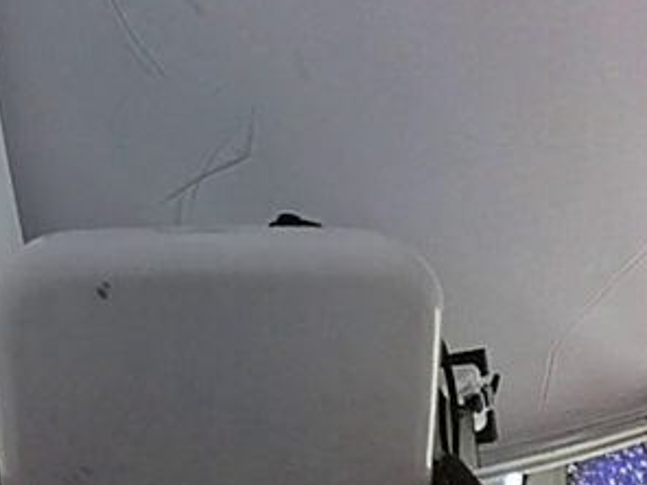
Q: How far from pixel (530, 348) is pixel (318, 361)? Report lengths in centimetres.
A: About 82.0 centimeters
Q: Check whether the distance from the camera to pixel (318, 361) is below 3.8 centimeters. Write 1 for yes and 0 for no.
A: 0
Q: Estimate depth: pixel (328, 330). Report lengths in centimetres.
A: About 8.5 centimeters
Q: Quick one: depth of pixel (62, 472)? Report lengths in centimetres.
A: About 8.1 centimeters
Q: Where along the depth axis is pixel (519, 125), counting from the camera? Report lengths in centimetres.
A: About 73.9 centimeters
